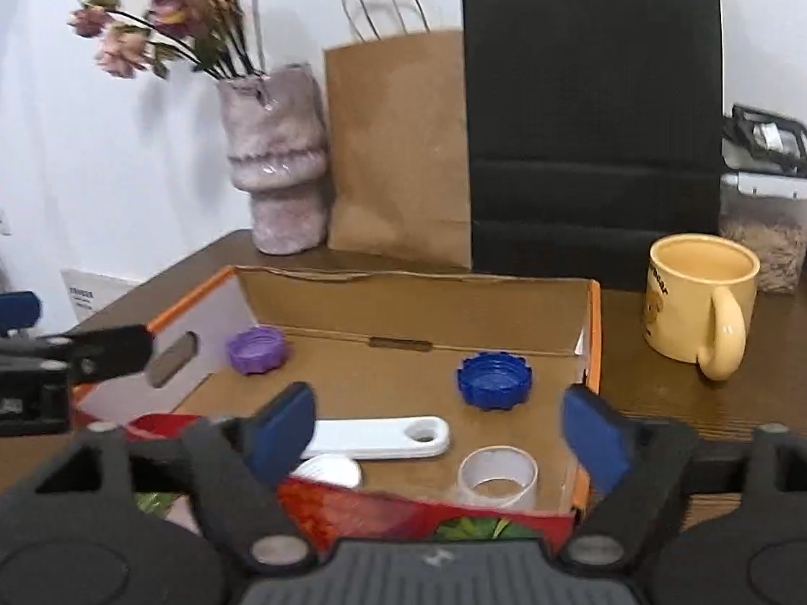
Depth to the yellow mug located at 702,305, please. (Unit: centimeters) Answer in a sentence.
Seen from the camera, the yellow mug located at 702,305 lies at a depth of 36.5cm.
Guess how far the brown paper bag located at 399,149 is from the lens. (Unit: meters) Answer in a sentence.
In this image, the depth of the brown paper bag located at 399,149 is roughly 0.601m.
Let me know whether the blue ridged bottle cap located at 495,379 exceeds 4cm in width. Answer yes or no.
yes
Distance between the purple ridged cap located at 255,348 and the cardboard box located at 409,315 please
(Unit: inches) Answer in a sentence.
The vector from the purple ridged cap located at 255,348 to the cardboard box located at 409,315 has a length of 5.3in.
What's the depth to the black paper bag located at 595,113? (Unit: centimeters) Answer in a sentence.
Looking through the camera, the black paper bag located at 595,113 is about 46.7cm away.
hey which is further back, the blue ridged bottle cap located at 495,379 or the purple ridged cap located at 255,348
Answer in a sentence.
Of the blue ridged bottle cap located at 495,379 and the purple ridged cap located at 255,348, the more remote from the camera is the purple ridged cap.
